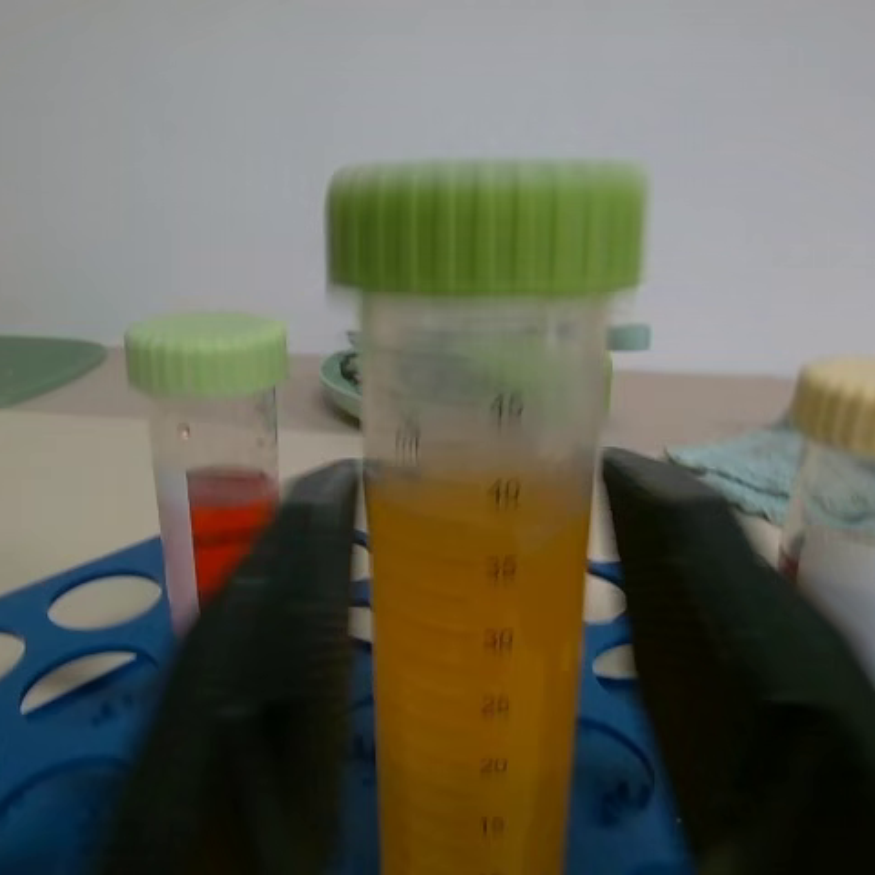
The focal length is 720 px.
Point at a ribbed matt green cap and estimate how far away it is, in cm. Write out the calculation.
Location: (192, 354)
Opposite edges: (126, 355), (287, 355)
Apparent size = 287 - 126 = 161 px
Physical size: about 3.3 cm
Depth = focal length * physical size / apparent size = 720 * 3.3 / 161 = 14.8 cm
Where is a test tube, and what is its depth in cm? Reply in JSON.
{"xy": [487, 268], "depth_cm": 7.1}
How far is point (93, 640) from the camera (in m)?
0.17
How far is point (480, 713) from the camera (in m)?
0.09
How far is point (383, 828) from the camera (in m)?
0.11
